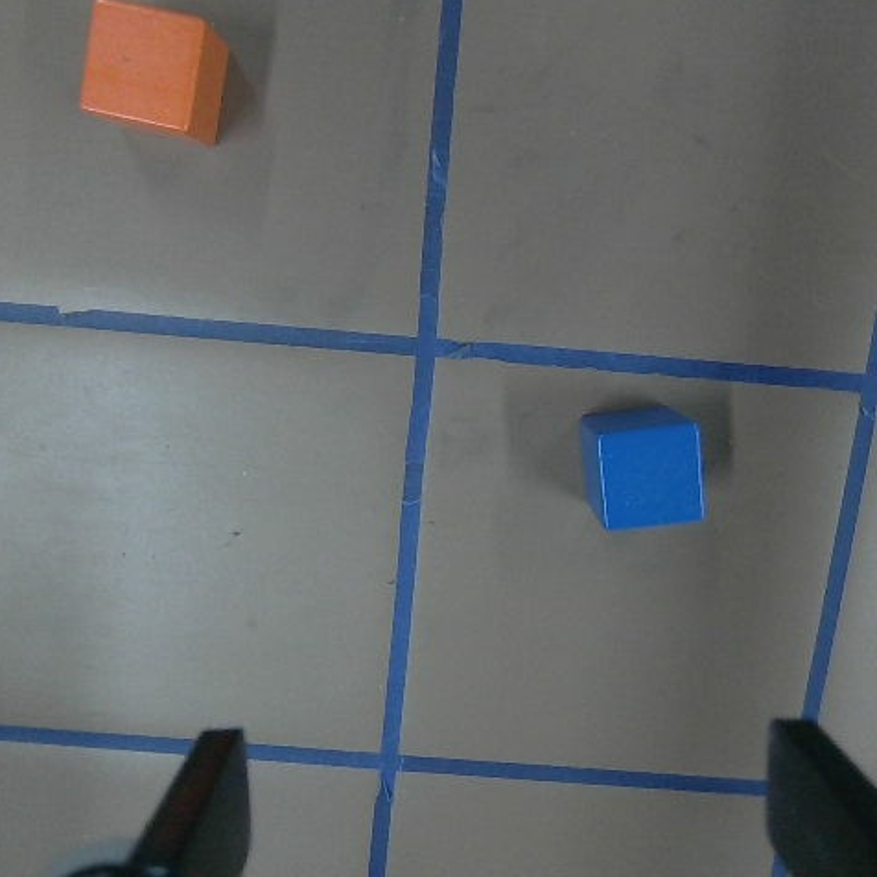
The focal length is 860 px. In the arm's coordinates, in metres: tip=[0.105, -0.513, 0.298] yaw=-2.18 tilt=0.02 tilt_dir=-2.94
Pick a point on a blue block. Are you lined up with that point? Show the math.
Blue block: at (642, 454)
Where the gripper would land: (454, 474)
Offset right in the picture ≈ 0.086 m
Offset up in the picture ≈ 0.016 m
Picture right, in the arm's axes = (cos(yaw), sin(yaw)) = (cos(-2.18), sin(-2.18)) = (-0.572, -0.820)
Picture up, in the arm's axes = (-sin(yaw), cos(yaw)) = (0.820, -0.572)
Move = offset right * picture right + offset up * picture up = 0.086 * (-0.572, -0.820) + 0.016 * (0.820, -0.572) = (-0.036, -0.080) m
Target = tip + move = (0.105, -0.513) + (-0.036, -0.080) = (0.069, -0.593) m
Distance to move = sqrt((-0.036)^2 + (-0.080)^2) = 0.088 m
Lined up (within 0.02 m)? 0.088 >= 0.02, so no
